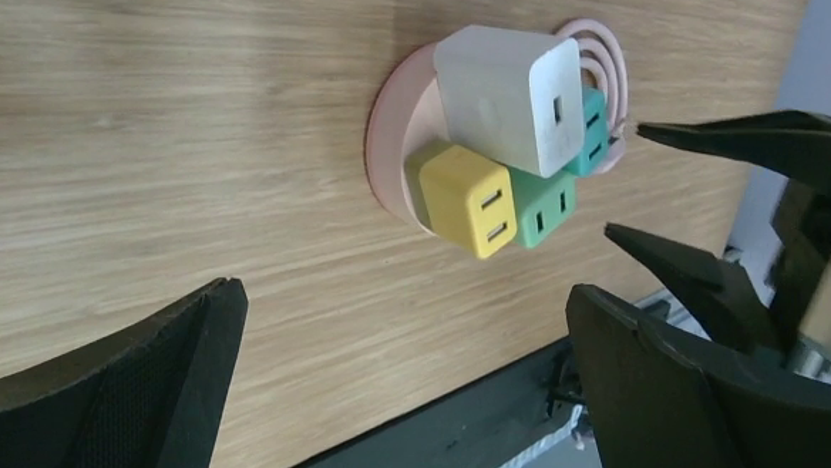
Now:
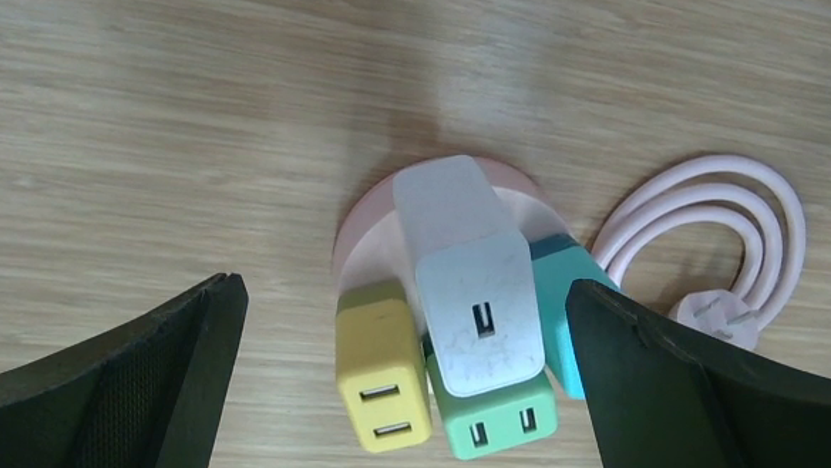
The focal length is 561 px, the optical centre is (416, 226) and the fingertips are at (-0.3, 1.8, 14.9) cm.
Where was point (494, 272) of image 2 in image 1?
[564, 70]
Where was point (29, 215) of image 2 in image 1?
[105, 160]
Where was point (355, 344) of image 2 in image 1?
[456, 175]
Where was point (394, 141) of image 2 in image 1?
[399, 34]
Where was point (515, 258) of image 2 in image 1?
[574, 56]
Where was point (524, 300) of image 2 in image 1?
[576, 91]
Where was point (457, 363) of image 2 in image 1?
[546, 149]
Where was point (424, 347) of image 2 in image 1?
[500, 163]
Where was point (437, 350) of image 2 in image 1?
[537, 141]
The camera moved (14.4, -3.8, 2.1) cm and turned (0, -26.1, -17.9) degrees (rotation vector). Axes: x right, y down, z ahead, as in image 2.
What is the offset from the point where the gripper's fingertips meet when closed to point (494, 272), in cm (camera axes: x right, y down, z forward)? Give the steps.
Match in image 1: (564, 70)
Lens distortion: small
Corrected for the turn = (564, 70) rotated by (0, 26.1, 17.9) degrees = (958, 140)
Disparity in x = 958 - 494 = 464 px
Pixels from centre = 958 - 416 = 542 px
Depth = (focal length · move right - pixels from centre · move ahead) / disparity = (561 · 14.4 - 542 · 2.1) / 464 = (8078.4 - 1138.2) / 464 = 6940.2 / 464 = 15.0 cm
Right of the camera = (x - centre x) · depth / focal length = (494 - 416) · 15.0 / 561 = 2.1 cm
Down from the camera = (y - centre y) · depth / focal length = (272 - 226) · 15.0 / 561 = 1.2 cm
Offset = (right, down, depth) - fingertips = (2.1, 1.2, 15.0) - (-0.3, 1.8, 14.9) = (2.4, -0.6, 0.1) cm
Between the fingers? maybe
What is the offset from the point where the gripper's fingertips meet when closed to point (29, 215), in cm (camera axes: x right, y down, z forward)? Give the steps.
Match in image 1: (105, 160)
Lens distortion: small
Corrected for the turn = (105, 160) rotated by (0, 26.1, 17.9) degrees = (414, 123)
Disparity in x = 414 - 29 = 385 px
Pixels from centre = 414 - 416 = -2 px
Depth = (focal length · move right - pixels from centre · move ahead) / disparity = (561 · 14.4 - (-2) · 2.1) / 385 = (8078.4 - (-4.2)) / 385 = 8082.6 / 385 = 21.0 cm
Right of the camera ≈ -14.7 cm
Down from the camera ≈ -0.4 cm
Offset = (right, down, depth) - fingertips = (-14.7, -0.4, 21.0) - (-0.3, 1.8, 14.9) = (-14.4, -2.2, 6.1) cm
Between the fingers? no
